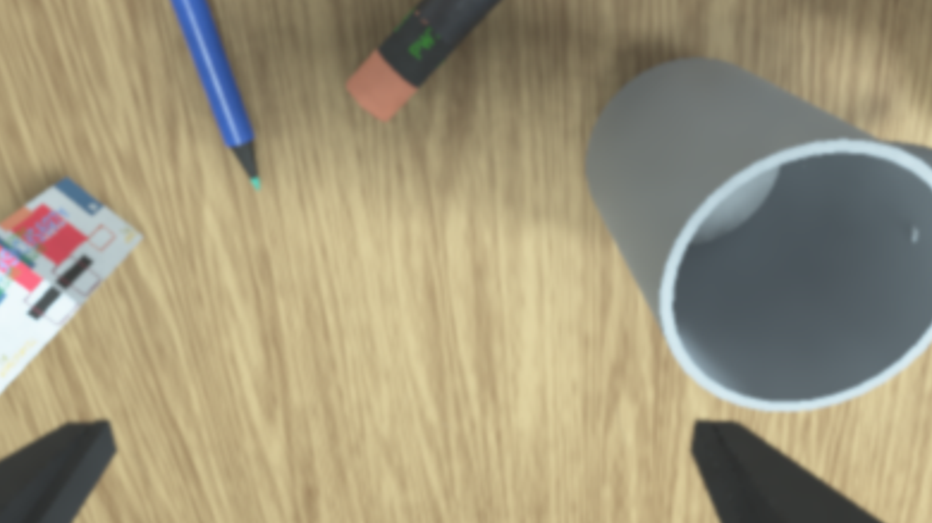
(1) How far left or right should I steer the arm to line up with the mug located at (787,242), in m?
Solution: right by 0.132 metres
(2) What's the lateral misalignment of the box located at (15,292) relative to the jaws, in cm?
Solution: left by 14.4 centimetres
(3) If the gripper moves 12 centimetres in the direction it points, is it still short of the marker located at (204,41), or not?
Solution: yes
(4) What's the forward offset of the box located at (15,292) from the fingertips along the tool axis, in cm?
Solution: 12.9 centimetres
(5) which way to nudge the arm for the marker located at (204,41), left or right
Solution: left
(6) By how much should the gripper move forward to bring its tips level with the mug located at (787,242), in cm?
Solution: 16.3 centimetres
